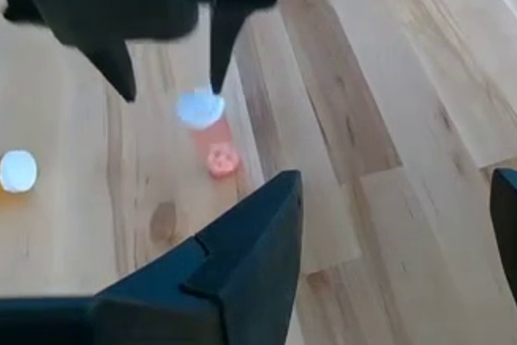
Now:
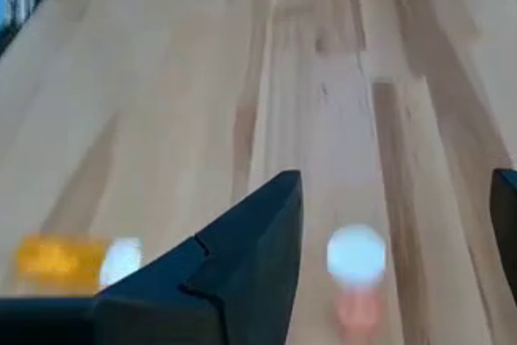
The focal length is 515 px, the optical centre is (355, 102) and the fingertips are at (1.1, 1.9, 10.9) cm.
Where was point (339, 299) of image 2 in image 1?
[203, 151]
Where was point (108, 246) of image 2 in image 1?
[1, 158]
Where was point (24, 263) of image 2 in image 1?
out of view
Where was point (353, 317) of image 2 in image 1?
[217, 161]
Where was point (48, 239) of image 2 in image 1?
out of view
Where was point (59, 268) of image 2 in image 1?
out of view
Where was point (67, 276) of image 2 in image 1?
out of view
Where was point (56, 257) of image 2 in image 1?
out of view
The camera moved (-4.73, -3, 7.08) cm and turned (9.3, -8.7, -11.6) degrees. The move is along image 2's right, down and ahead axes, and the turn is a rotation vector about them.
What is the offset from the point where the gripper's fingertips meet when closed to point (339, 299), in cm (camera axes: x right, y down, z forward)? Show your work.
In image 1: (203, 151)
Lens distortion: small
With the camera's turn undone = (203, 151) rotated by (-9.3, 8.7, 11.6) degrees = (267, 210)
Parallax in y = 210 - 299 = -89 px
Pixels from centre = 210 - 102 = 108 px
Depth = (focal length × move down - pixels from centre × move ahead) / parallax = (515 × (-3) - 108 × 7.08) / (-89) = (-1545 - 764.64) / (-89) = -2309.64 / (-89) = 26.0 cm
Right of the camera = (x - centre x) × depth / focal length = (339 - 355) × 26.0 / 515 = -0.8 cm
Down from the camera = (y - centre y) × depth / focal length = (299 - 102) × 26.0 / 515 = 9.9 cm
Offset = (right, down, depth) - fingertips = (-0.8, 9.9, 26.0) - (1.1, 1.9, 10.9) = (-1.9, 8.0, 15.1) cm
Between the fingers? no
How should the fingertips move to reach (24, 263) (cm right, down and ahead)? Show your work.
In image 1: out of view, so can't triangulate
Depth ≈ 27.6 cm
Right of the camera ≈ -18.0 cm
Down from the camera ≈ 8.7 cm
Offset = (right, down, depth) - fingertips = (-18.0, 8.7, 27.6) - (1.1, 1.9, 10.9) = (-19.1, 6.8, 16.7) cm
Between the fingers? no
